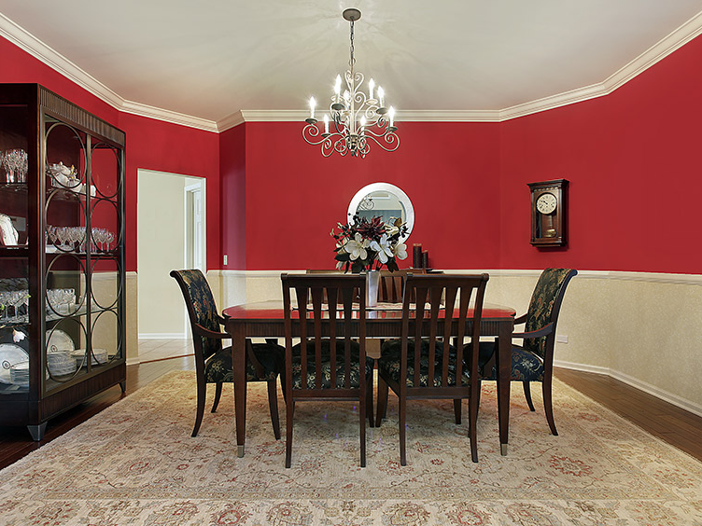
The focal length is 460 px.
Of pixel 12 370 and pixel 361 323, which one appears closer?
pixel 361 323

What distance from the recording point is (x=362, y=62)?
377 cm

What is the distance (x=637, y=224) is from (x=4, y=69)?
490cm

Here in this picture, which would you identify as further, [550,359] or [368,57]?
[368,57]

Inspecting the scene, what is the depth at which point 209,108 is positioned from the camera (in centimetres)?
492

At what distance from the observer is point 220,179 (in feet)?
17.8

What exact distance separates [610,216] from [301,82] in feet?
9.95

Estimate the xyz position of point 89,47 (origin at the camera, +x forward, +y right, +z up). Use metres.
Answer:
(3.53, -1.98, 1.64)

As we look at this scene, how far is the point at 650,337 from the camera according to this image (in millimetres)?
3549

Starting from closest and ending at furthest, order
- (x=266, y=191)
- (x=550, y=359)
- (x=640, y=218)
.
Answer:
(x=550, y=359), (x=640, y=218), (x=266, y=191)

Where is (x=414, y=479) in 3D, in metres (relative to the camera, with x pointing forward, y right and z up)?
(2.17, 0.30, -1.03)

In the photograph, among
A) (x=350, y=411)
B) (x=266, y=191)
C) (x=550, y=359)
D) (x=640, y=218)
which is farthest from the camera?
(x=266, y=191)

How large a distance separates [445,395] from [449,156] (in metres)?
3.29

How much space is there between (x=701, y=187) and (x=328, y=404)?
2.99 m

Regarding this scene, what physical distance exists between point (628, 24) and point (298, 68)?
248 cm

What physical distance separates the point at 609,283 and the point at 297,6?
3.42m

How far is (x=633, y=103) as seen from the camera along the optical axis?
150 inches

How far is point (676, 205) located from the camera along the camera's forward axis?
332 cm

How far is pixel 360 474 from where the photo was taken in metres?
2.22

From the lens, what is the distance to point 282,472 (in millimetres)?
2263

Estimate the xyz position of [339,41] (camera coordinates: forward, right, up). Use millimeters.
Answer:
(3396, -83, 1636)

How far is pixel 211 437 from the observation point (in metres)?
2.71

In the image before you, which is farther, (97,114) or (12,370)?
(97,114)
